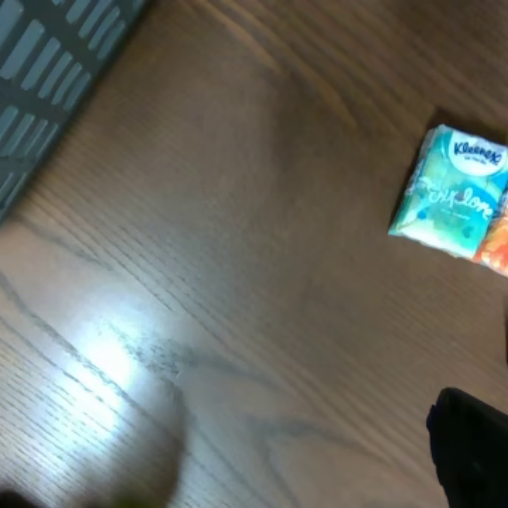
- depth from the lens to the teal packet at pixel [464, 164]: 28 centimeters
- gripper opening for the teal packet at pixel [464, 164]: 5 centimeters
